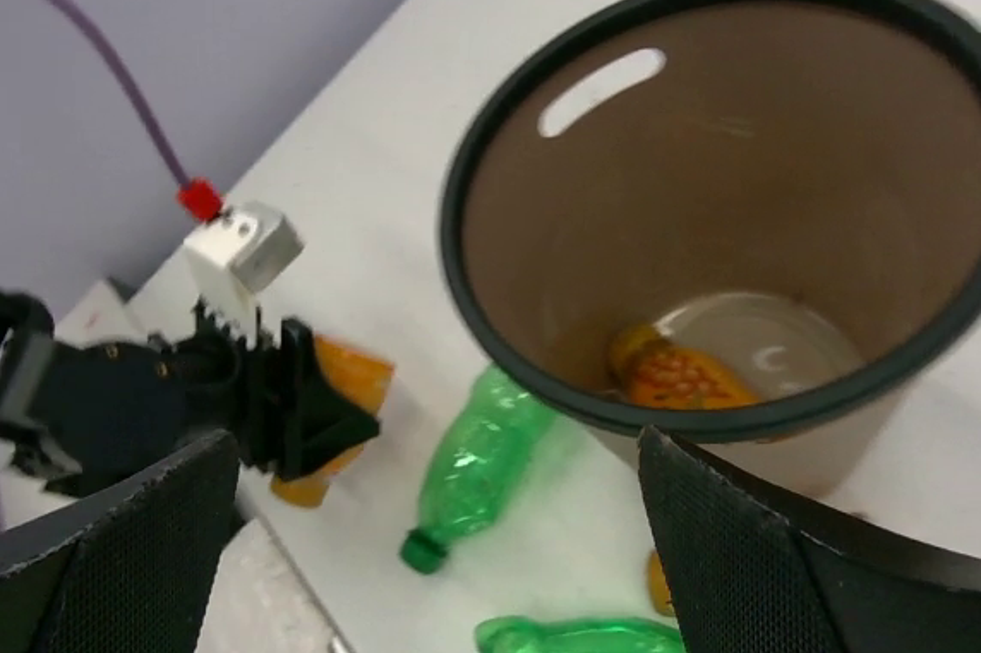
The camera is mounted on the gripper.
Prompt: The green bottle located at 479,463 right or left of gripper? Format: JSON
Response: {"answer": "right"}

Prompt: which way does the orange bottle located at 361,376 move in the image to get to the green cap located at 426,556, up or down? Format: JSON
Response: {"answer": "down"}

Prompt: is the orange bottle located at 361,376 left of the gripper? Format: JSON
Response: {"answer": true}

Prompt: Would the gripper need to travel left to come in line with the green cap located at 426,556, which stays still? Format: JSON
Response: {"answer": true}

